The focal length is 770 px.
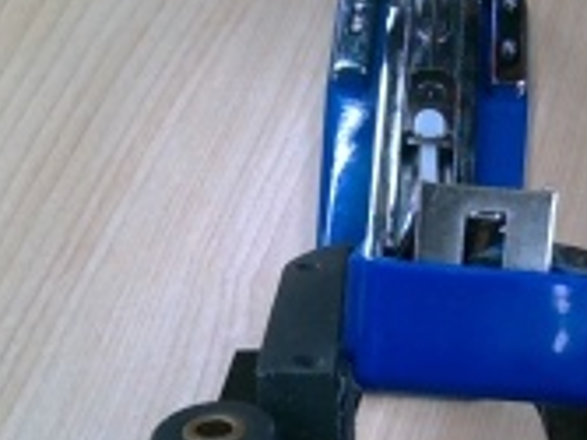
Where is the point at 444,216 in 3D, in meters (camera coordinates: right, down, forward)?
(0.016, 0.000, 0.080)

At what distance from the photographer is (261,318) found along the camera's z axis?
0.647 ft

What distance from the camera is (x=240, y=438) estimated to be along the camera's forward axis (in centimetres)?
6.7

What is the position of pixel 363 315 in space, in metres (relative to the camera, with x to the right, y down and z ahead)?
(0.007, 0.009, 0.073)

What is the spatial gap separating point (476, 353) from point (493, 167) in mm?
135

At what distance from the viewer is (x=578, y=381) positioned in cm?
7.1

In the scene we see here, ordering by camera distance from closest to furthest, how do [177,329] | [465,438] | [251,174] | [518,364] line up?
[518,364], [465,438], [177,329], [251,174]

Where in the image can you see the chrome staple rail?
(420, 89)

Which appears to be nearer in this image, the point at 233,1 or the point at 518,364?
the point at 518,364

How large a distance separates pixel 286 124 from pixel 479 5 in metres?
0.06

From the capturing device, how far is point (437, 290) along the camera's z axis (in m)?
0.07

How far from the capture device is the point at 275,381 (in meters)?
0.07

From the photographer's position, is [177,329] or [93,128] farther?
[93,128]

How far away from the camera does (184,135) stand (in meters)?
0.23

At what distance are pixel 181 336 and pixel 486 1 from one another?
124 mm

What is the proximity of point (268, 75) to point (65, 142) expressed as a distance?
6.2 centimetres

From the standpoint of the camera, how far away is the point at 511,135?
201 mm

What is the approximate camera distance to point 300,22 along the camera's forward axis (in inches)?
9.72
